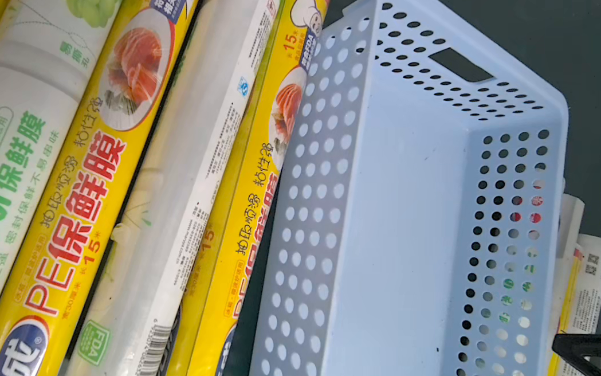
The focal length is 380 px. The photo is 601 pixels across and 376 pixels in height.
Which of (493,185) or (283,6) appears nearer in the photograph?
(283,6)

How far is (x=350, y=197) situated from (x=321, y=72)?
105mm

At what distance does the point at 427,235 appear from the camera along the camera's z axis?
0.42 m

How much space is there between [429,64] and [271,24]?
174 millimetres

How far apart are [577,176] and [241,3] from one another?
23.32 inches

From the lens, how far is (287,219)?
303 mm

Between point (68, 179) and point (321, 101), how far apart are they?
19.6 cm

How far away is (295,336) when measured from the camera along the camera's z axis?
26.9cm

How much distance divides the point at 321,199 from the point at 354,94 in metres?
0.07

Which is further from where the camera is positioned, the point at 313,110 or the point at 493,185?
the point at 493,185

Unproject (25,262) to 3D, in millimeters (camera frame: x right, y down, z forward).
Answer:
(-133, 34, 162)

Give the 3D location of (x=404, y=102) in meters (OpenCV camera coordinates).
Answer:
(0.091, -0.075, 0.401)

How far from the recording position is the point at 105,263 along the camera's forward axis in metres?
0.20

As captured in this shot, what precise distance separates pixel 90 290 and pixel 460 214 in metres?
0.38

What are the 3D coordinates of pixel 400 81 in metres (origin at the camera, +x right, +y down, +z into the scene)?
(0.085, -0.090, 0.391)

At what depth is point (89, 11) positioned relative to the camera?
0.579 ft

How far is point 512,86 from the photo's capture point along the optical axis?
40.0 cm

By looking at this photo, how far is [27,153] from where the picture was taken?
15.5 centimetres

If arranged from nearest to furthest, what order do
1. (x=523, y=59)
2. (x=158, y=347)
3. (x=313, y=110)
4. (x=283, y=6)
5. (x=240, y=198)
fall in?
(x=158, y=347) → (x=240, y=198) → (x=283, y=6) → (x=313, y=110) → (x=523, y=59)

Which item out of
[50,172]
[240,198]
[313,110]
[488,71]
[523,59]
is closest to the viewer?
[50,172]

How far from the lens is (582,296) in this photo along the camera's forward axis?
0.53 meters

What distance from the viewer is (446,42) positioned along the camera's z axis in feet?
1.14

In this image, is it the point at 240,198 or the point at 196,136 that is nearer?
the point at 196,136
